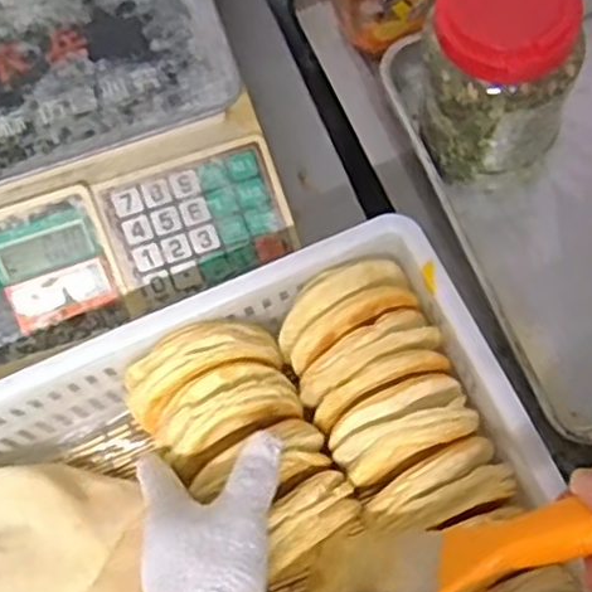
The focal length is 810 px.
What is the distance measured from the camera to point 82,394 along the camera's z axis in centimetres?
61.0

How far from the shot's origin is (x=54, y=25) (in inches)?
27.29

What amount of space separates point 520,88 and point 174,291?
32.0 centimetres

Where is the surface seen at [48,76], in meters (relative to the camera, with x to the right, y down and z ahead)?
(-0.195, -0.175, 0.674)

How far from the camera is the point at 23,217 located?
65.4cm

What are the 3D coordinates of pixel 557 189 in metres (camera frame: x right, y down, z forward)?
(0.244, -0.099, 0.737)

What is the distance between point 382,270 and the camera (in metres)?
0.590

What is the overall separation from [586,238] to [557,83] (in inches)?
6.52

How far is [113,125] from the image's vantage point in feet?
2.116

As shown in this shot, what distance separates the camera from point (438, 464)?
51.9 cm

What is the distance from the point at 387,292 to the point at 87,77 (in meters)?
0.299

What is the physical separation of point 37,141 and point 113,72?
8.2cm

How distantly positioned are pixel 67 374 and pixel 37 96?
235 millimetres

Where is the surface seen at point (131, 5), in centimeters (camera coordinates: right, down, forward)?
(-13.3, -23.9, 69.2)

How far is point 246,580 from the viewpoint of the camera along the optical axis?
1.444 ft

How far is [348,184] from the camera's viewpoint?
73.2 cm

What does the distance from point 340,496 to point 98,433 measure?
230 mm

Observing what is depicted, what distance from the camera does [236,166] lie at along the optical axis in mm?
661
